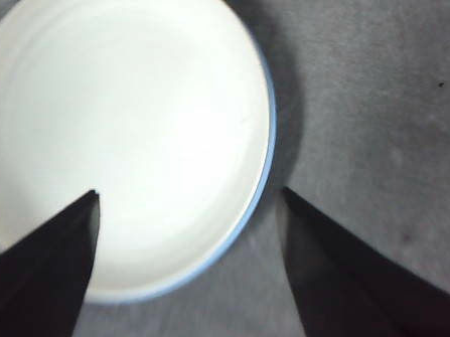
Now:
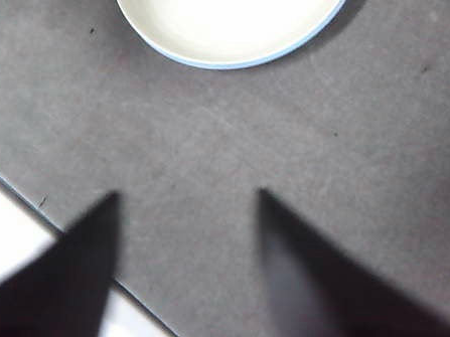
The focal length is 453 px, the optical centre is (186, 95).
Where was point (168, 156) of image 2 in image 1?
out of view
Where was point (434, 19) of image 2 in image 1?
[396, 160]
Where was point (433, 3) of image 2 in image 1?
[389, 135]
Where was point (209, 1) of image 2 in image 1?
[105, 182]
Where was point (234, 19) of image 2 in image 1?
[140, 204]
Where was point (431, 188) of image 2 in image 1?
out of view
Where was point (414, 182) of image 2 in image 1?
out of view
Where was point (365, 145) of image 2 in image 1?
out of view
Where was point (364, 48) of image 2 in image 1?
hidden
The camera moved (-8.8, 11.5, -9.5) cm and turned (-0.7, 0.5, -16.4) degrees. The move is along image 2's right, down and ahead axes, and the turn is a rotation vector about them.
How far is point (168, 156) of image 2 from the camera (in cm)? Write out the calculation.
In image 1: out of view, so can't triangulate
Depth by eye ≈ 36.0 cm
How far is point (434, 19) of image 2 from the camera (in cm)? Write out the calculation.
In image 1: (396, 160)
Lens distortion: small
Without the rotation = (396, 160) rotated by (0.7, -0.5, 16.4) degrees = (365, 210)
Shift in y = 210 − 19 = 191 px
Pixels from centre = 210 − 95 = 115 px
Depth = (focal length × move down − pixels from centre × move ahead) ÷ shift = (453 × 11.5 − 115 × (-9.5)) ÷ 191 = (5209.5 − (-1092.5)) ÷ 191 = 6302 ÷ 191 = 33.0 cm
